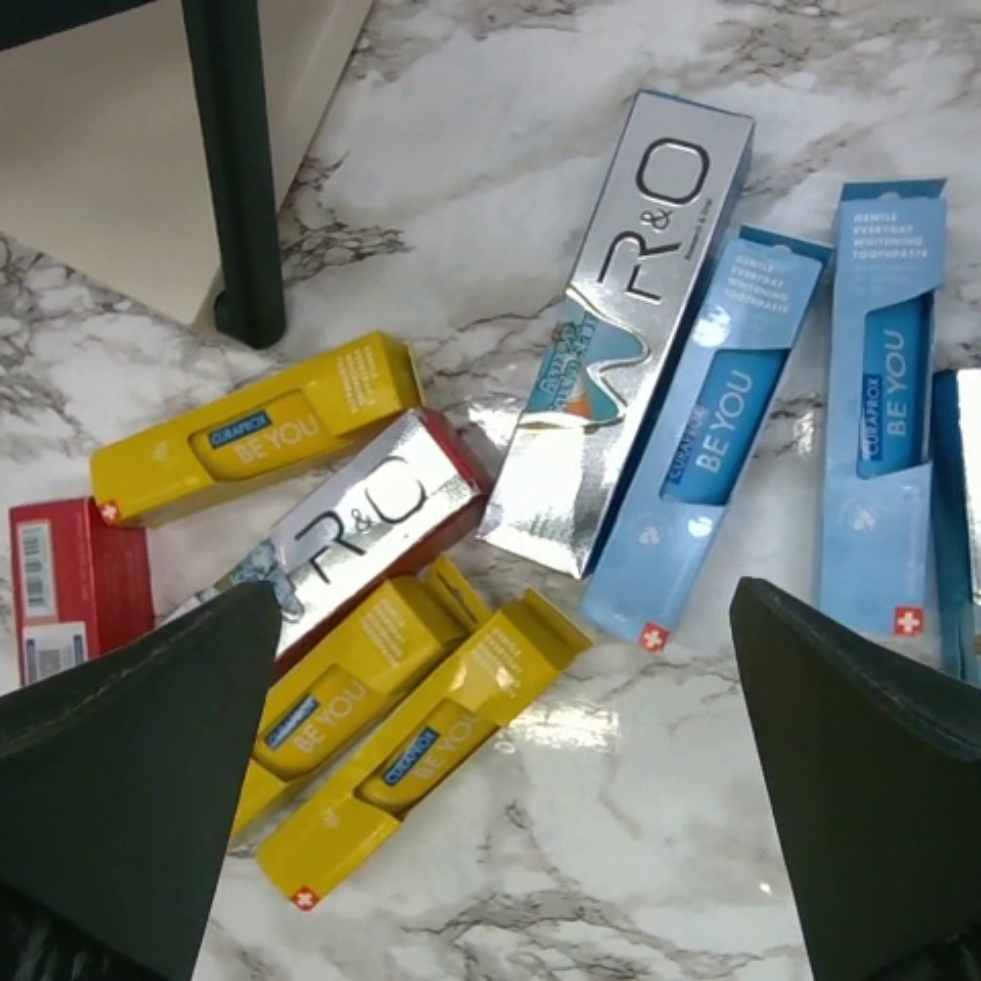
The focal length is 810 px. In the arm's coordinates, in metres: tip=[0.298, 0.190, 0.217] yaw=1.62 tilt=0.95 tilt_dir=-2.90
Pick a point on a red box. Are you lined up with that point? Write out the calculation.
Red box: at (84, 601)
Where the gripper would land if it went straight down: (630, 568)
Error right in the picture ≈ -0.250 m
Error up in the picture ≈ -0.016 m
Picture right, in the arm's axes = (cos(yaw), sin(yaw)) = (cos(1.62), sin(1.62)) = (-0.049, 0.999)
Picture up, in the arm's axes = (-sin(yaw), cos(yaw)) = (-0.999, -0.049)
Move = error right · picture right + error up · picture up = -0.250 · (-0.049, 0.999) + (-0.016) · (-0.999, -0.049) = (0.028, -0.249) m
New position = tip + move = (0.298, 0.190) + (0.028, -0.249) = (0.326, -0.059) m
Length of the move = √(0.028² + (-0.249)²) = 0.251 m
Lined up (within 0.02 m)? 0.251 ≥ 0.02, so no
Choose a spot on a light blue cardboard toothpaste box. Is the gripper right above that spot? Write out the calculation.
Light blue cardboard toothpaste box: at (765, 276)
Where the gripper would land if it went straight down: (630, 568)
Error right in the picture ≈ 0.053 m
Error up in the picture ≈ 0.110 m
Picture right, in the arm's axes = (cos(yaw), sin(yaw)) = (cos(1.62), sin(1.62)) = (-0.049, 0.999)
Picture up, in the arm's axes = (-sin(yaw), cos(yaw)) = (-0.999, -0.049)
Move = error right · picture right + error up · picture up = 0.053 · (-0.049, 0.999) + 0.110 · (-0.999, -0.049) = (-0.112, 0.048) m
New position = tip + move = (0.298, 0.190) + (-0.112, 0.048) = (0.186, 0.238) m
Length of the move = √((-0.112)² + 0.048²) = 0.122 m
Lined up (within 0.02 m)? 0.122 ≥ 0.02, so no
